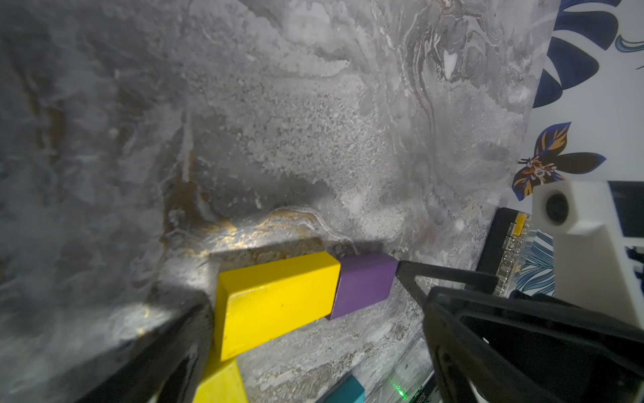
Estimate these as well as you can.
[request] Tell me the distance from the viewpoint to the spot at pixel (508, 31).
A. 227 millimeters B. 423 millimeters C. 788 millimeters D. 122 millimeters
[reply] A. 227 millimeters
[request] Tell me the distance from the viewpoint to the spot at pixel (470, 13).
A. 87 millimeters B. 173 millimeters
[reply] B. 173 millimeters
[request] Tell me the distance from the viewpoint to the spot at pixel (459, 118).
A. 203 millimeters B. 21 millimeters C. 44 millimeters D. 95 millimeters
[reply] A. 203 millimeters
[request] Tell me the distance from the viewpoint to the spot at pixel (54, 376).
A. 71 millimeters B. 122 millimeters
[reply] A. 71 millimeters
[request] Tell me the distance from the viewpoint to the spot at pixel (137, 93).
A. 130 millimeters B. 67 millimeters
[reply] B. 67 millimeters
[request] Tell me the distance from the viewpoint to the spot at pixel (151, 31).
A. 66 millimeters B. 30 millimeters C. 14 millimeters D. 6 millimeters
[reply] A. 66 millimeters
